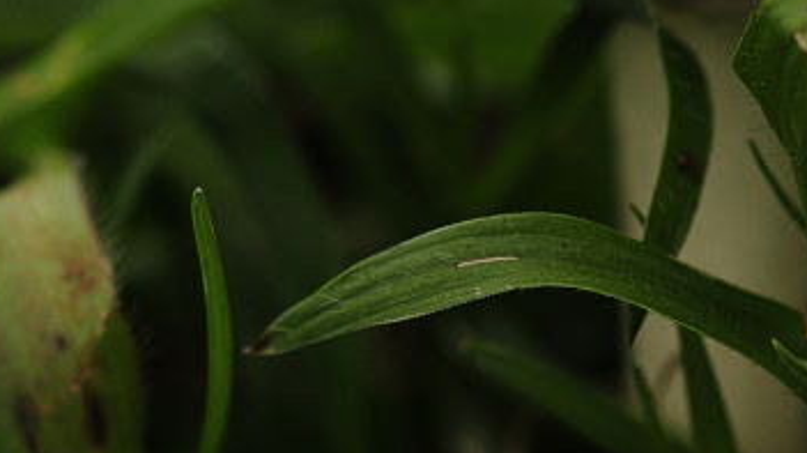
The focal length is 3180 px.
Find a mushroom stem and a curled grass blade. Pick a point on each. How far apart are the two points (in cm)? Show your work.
Mushroom stem: pixel (736, 258), depth ≈ 21.7 cm
Curled grass blade: pixel (529, 267), depth ≈ 18.9 cm
Difference across the image ≈ 1.4 cm
Depth difference = 21.7 - 18.9 = 2.8 cm
Distance = √(difference across the image² + depth difference²) = √(1.4² + 2.8²) = 3.1 cm
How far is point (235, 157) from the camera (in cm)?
24.2
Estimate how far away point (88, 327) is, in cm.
20.9
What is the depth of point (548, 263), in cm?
19.0
